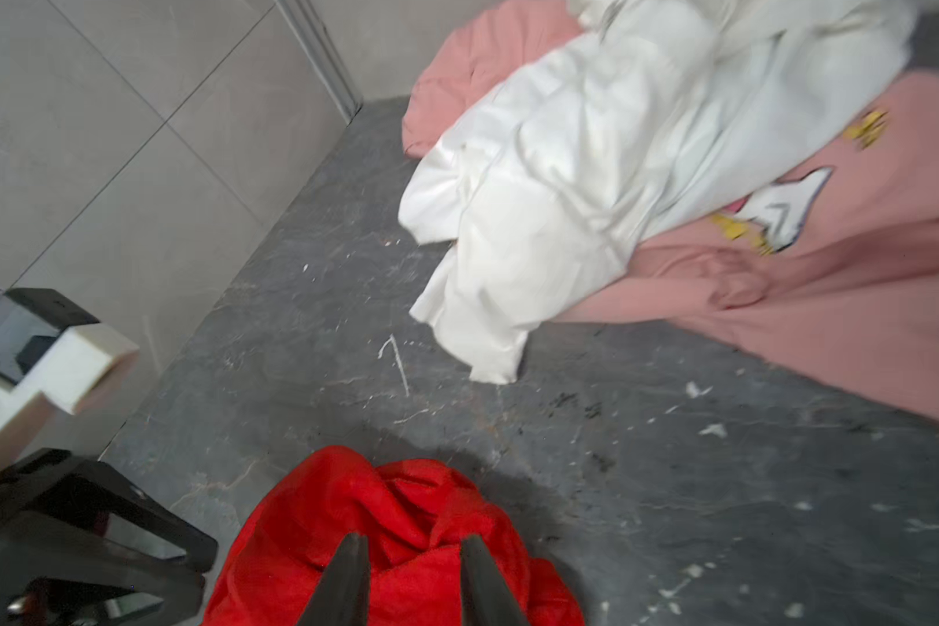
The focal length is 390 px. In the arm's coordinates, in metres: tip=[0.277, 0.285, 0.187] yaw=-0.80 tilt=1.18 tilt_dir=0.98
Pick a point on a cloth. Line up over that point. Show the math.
Cloth: at (408, 506)
Where the gripper would land: (548, 607)
Offset right in the picture: about -0.069 m
Offset up in the picture: about 0.050 m
Picture right, in the arm's axes = (cos(yaw), sin(yaw)) = (cos(-0.80), sin(-0.80)) = (0.697, -0.717)
Picture up, in the arm's axes = (-sin(yaw), cos(yaw)) = (0.717, 0.697)
Move = offset right * picture right + offset up * picture up = -0.069 * (0.697, -0.717) + 0.050 * (0.717, 0.697) = (-0.012, 0.084) m
Goal = tip + move = (0.277, 0.285) + (-0.012, 0.084) = (0.265, 0.369) m
Distance to move = sqrt((-0.012)^2 + 0.084^2) = 0.085 m
Lined up before the move (within 0.02 m)? 0.085 >= 0.02, so no
